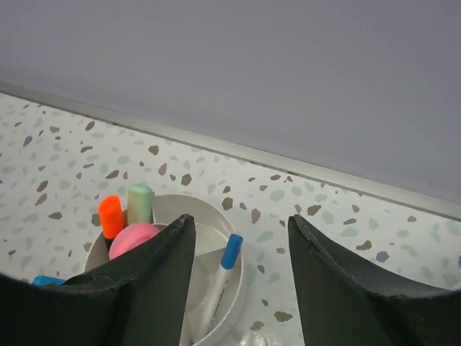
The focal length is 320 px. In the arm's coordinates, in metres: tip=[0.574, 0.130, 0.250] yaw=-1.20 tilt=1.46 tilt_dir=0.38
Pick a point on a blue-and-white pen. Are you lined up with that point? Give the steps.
Blue-and-white pen: at (232, 251)
Spot straight below the gripper: (261, 317)
Offset right in the picture ~ -0.019 m
Offset up in the picture ~ 0.032 m
Picture right, in the arm's axes = (cos(yaw), sin(yaw)) = (cos(-1.20), sin(-1.20)) = (0.362, -0.932)
Picture up, in the arm's axes = (-sin(yaw), cos(yaw)) = (0.932, 0.362)
Move = offset right * picture right + offset up * picture up = -0.019 * (0.362, -0.932) + 0.032 * (0.932, 0.362) = (0.023, 0.029) m
Target = tip + move = (0.574, 0.130) + (0.023, 0.029) = (0.597, 0.159) m
Length of the move = sqrt(0.023**2 + 0.029**2) = 0.037 m
Lined up (within 0.02 m)? 0.037 >= 0.02, so no
